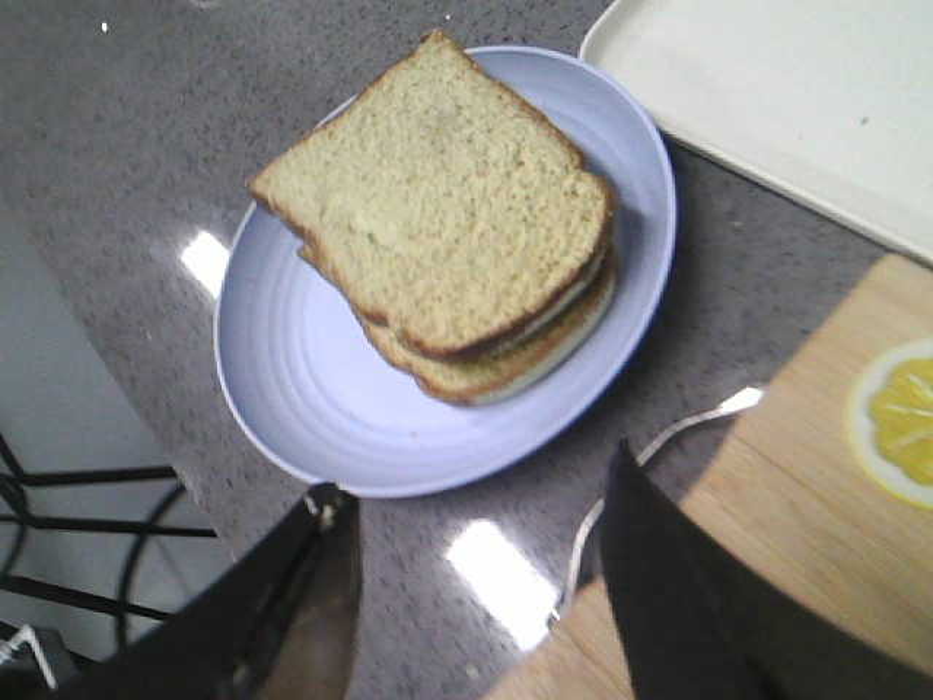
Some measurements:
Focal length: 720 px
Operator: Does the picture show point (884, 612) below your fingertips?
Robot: yes
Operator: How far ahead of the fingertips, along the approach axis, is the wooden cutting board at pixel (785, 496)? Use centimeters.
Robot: 10.3
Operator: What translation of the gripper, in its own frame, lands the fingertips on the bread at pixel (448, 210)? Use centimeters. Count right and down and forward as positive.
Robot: -1.0, -1.7, 18.4
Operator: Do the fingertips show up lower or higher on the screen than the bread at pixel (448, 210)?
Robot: lower
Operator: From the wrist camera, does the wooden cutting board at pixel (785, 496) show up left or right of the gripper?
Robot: right
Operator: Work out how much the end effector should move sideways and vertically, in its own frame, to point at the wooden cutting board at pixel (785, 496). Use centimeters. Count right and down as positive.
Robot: 10.0, 6.0
